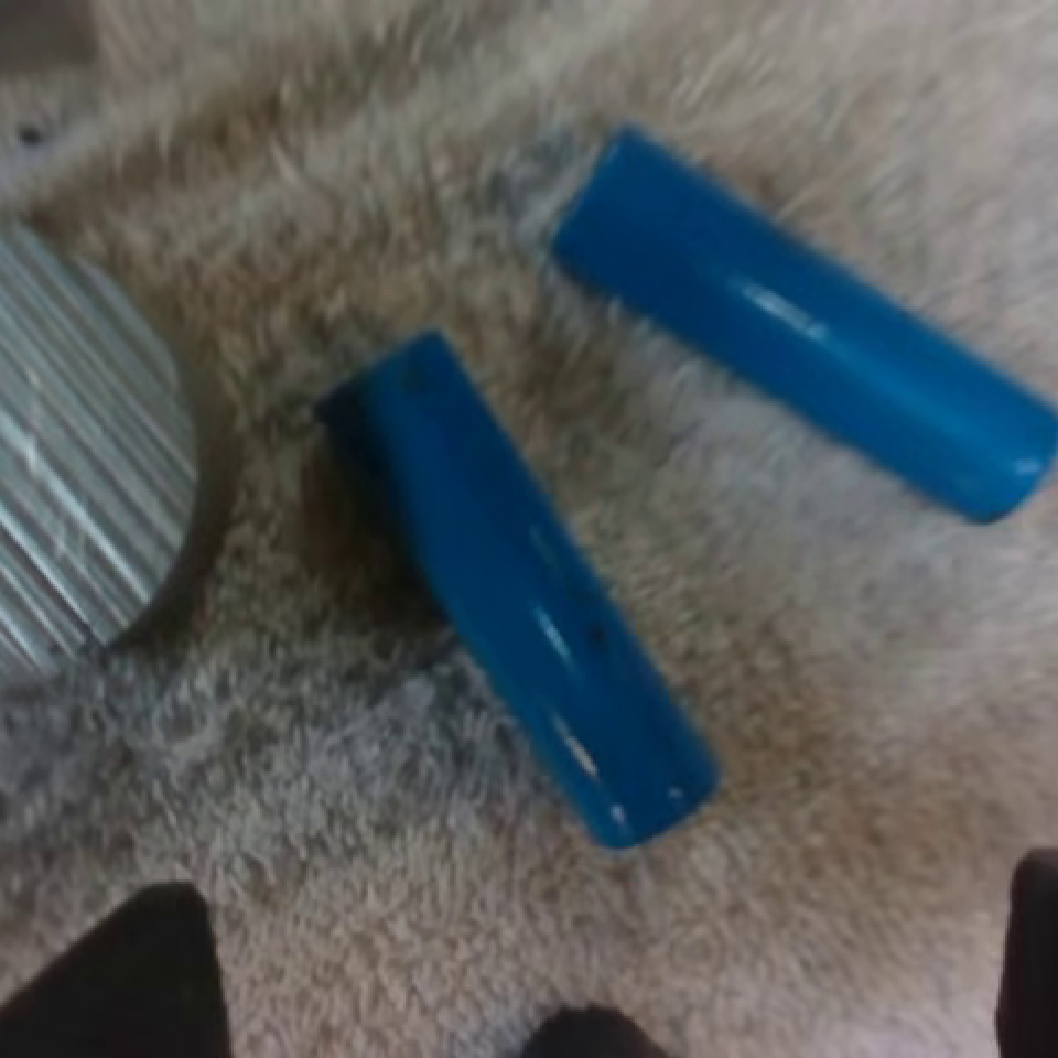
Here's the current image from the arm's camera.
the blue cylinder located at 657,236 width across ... 17 mm
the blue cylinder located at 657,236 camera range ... 156 mm
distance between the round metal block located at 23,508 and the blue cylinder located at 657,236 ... 75 mm
